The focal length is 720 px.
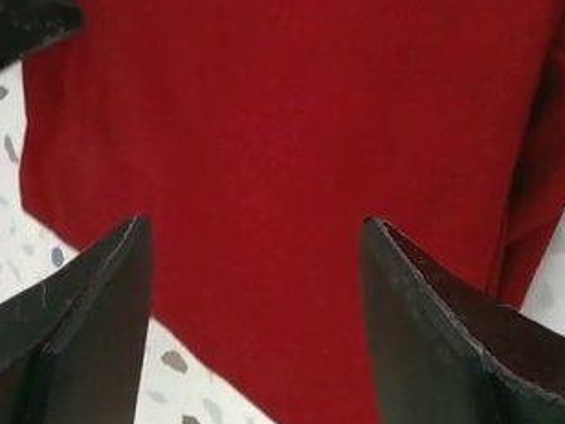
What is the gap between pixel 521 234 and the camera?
0.21 m

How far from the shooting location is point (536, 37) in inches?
7.43

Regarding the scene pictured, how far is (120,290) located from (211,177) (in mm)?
180

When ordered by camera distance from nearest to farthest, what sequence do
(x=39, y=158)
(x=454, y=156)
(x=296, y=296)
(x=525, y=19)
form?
(x=525, y=19) < (x=454, y=156) < (x=296, y=296) < (x=39, y=158)

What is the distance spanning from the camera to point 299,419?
0.29 meters

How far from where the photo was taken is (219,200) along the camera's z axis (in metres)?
0.29

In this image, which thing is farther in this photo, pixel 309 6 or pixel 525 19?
pixel 309 6

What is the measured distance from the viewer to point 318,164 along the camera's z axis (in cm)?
25.3

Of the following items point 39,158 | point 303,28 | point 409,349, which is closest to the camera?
point 409,349

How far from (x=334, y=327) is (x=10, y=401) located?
0.21m

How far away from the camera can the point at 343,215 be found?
0.25m

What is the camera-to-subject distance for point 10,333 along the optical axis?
86 millimetres

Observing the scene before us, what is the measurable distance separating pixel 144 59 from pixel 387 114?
119 mm

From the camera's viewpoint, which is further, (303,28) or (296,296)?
(296,296)

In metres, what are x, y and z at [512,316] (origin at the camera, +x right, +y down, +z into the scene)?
(0.030, 0.013, 0.095)

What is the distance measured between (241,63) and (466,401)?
8.06 inches

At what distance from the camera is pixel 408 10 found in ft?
0.70

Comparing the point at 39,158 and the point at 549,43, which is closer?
the point at 549,43

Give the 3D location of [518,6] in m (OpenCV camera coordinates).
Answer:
(0.063, -0.055, 0.190)

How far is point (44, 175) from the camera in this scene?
1.267 ft

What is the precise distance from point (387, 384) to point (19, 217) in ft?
1.26

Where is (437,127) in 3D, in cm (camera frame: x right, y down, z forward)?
(4.7, -2.6, 21.8)

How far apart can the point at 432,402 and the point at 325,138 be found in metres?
0.17
